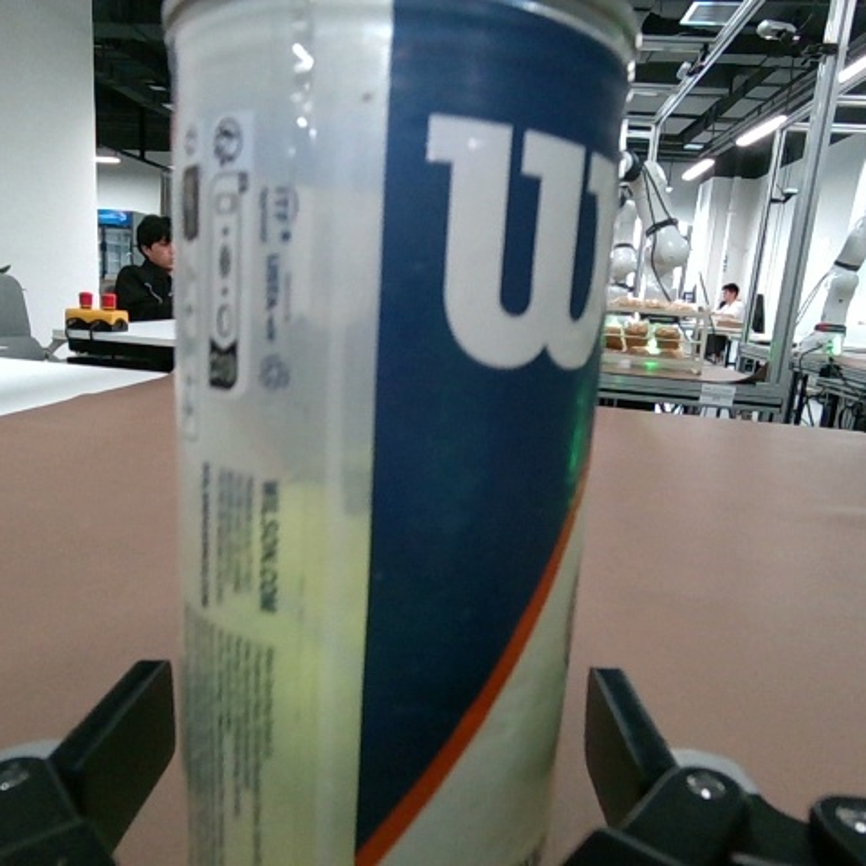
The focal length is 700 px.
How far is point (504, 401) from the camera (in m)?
0.094
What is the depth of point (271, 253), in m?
0.089
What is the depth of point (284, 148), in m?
0.086
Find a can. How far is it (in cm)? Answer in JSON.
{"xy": [396, 172], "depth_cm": 8.4}
